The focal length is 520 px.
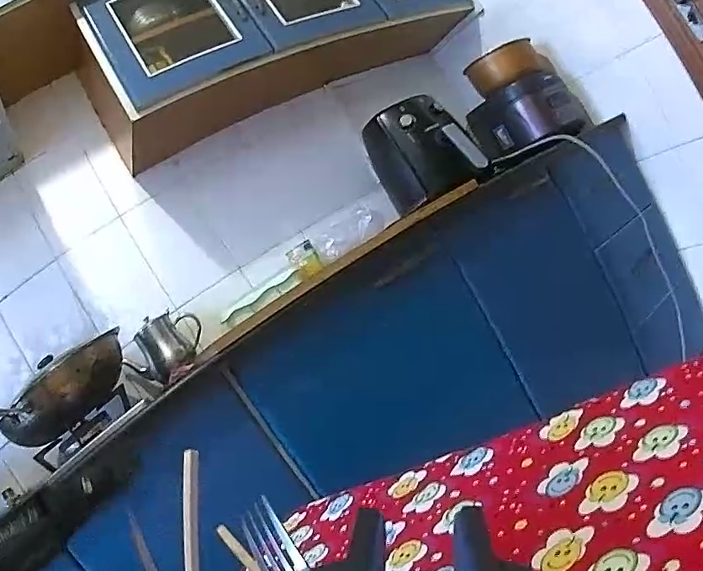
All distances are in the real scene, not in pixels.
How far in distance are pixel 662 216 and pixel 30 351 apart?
1731 mm

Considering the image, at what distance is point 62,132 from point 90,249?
0.362 meters

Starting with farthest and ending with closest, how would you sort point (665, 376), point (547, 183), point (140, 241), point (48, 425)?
1. point (140, 241)
2. point (547, 183)
3. point (48, 425)
4. point (665, 376)

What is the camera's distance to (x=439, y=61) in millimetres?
1720

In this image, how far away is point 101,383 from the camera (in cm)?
89.3

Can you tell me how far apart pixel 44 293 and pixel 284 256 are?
0.644 m

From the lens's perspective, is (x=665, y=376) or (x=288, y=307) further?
(x=288, y=307)

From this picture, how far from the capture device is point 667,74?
1100 millimetres

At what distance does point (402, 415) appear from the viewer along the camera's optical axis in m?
0.873

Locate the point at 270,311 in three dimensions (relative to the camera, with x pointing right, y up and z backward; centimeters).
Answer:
(-12.5, -3.8, -79.3)

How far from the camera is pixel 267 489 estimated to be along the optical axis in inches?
29.87

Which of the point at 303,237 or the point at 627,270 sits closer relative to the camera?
the point at 627,270

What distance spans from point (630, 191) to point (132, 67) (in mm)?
1281

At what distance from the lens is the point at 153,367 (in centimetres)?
113.1

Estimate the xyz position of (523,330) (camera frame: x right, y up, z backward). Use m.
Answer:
(0.351, -0.085, -1.016)

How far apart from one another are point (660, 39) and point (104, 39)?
1.334m

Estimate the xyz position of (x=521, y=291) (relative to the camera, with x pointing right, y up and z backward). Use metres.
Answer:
(0.351, -0.006, -1.034)

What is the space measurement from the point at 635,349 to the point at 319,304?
32.62 inches

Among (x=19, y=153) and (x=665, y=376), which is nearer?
(x=665, y=376)

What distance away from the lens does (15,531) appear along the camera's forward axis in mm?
161

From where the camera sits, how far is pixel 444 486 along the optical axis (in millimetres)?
408

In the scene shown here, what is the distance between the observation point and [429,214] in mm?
939

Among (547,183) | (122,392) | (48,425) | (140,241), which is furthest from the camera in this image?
(140,241)
